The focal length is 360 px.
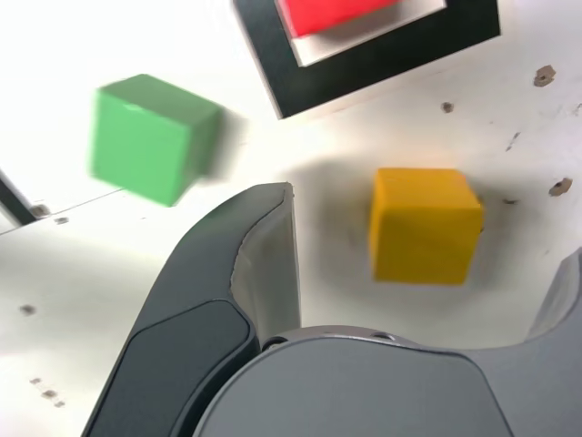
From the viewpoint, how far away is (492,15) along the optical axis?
138 millimetres

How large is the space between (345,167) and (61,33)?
147 mm

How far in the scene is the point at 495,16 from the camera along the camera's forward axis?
0.138 metres

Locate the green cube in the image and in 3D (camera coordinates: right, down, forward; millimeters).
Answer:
(149, 136), at (-55, -33, 140)

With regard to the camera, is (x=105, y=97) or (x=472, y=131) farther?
(x=472, y=131)

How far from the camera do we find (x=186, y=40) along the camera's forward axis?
0.158 m

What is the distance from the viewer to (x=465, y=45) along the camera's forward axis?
0.145 m

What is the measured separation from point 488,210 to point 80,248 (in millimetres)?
245

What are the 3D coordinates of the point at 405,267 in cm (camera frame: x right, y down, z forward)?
(5.0, 2.0, 15.1)

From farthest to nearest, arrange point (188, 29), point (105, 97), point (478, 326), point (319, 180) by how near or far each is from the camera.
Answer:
1. point (478, 326)
2. point (319, 180)
3. point (188, 29)
4. point (105, 97)

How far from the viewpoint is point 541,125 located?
15.6 centimetres

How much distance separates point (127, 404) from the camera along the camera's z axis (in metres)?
0.060

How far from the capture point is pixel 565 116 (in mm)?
153

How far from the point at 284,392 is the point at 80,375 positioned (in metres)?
0.334

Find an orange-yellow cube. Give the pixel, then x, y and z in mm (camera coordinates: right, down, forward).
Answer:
(426, 226), at (54, 3, 139)

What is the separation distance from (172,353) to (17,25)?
7.20 inches

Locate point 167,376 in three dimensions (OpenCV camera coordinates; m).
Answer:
(-0.022, 0.028, 0.064)

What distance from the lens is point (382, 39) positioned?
0.483 ft

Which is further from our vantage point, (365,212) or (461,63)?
(365,212)
